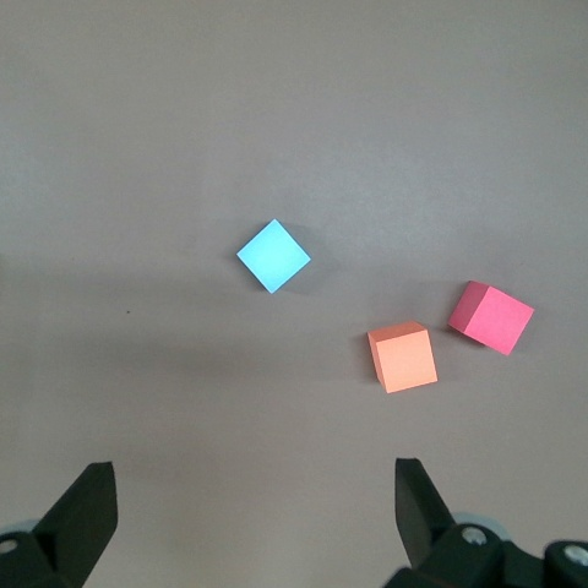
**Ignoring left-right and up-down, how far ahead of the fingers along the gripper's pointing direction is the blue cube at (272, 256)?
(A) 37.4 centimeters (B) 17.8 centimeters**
(A) 37.4 centimeters

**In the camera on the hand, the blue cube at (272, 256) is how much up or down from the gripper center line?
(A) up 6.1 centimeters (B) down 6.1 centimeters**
(A) up 6.1 centimeters

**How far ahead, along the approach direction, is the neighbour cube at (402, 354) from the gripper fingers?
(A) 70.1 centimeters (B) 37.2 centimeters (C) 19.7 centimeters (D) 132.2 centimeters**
(B) 37.2 centimeters

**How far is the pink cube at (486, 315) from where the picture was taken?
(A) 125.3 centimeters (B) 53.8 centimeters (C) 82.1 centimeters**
(B) 53.8 centimeters

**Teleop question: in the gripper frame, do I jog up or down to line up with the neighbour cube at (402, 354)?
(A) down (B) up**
(A) down

